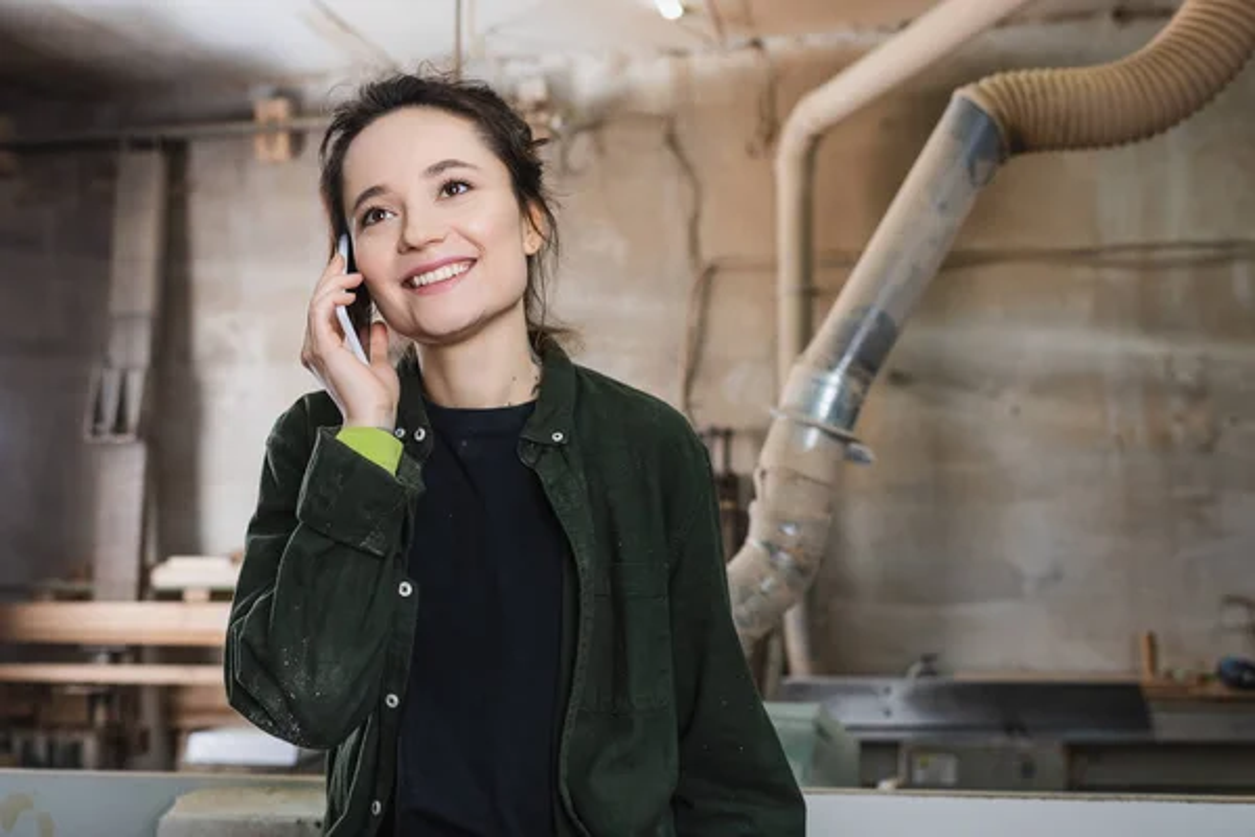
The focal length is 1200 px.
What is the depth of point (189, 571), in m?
2.270
